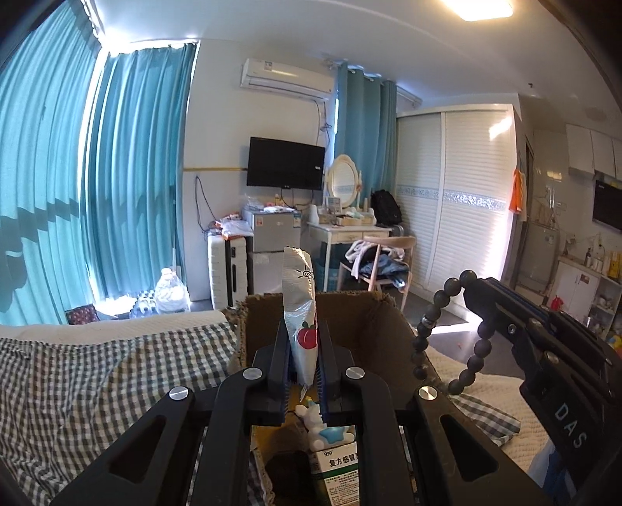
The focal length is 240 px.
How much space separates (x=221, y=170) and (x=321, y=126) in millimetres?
1057

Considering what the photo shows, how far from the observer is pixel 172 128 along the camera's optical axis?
1523mm

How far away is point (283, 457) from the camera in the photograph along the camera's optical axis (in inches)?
8.71

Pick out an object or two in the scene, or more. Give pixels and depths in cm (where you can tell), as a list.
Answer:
- checked bedspread (97, 374)
- open brown cardboard box (362, 311): 34.9 cm

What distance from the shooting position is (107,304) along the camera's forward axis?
1572 millimetres

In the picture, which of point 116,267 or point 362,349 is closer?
point 362,349

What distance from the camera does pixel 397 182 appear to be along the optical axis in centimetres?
251.8

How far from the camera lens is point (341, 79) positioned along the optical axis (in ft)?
6.161

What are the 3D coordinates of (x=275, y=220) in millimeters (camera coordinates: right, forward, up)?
(-188, 1757, 351)

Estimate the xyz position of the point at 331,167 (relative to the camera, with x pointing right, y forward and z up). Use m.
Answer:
(0.294, 2.152, 0.951)

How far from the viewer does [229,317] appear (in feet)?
0.911

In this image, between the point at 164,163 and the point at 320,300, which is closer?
the point at 320,300

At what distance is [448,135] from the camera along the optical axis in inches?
69.67

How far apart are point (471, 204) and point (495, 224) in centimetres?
30.6

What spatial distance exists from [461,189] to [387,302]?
2.150 meters

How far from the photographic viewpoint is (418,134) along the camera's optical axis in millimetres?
2098

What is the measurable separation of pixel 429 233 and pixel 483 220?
25.79 inches

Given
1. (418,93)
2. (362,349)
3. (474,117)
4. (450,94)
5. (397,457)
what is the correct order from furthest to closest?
1. (418,93)
2. (450,94)
3. (474,117)
4. (362,349)
5. (397,457)
